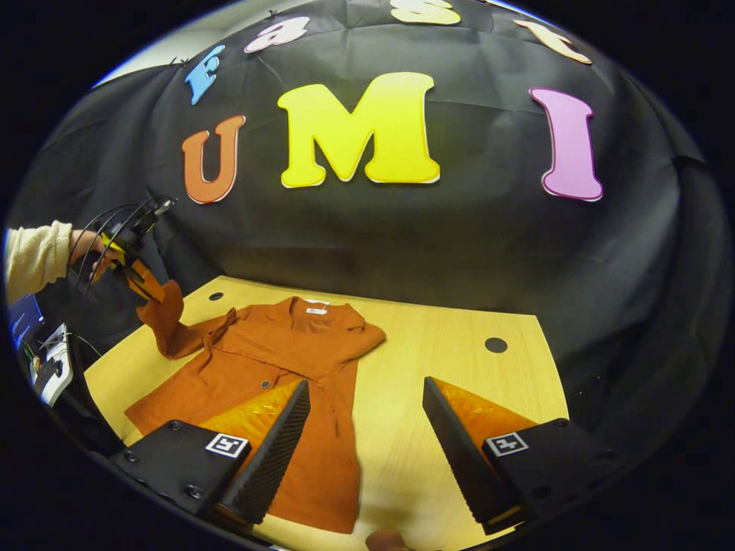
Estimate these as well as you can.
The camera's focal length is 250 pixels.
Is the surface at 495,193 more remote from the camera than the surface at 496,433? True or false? True.
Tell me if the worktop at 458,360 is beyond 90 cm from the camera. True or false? False.
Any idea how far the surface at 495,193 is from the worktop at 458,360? 39.2 cm.
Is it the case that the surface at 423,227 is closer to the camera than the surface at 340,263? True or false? True.
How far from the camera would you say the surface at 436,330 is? 55.7 cm.
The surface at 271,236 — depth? 64.0 cm.
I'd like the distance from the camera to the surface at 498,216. 44.8 cm.
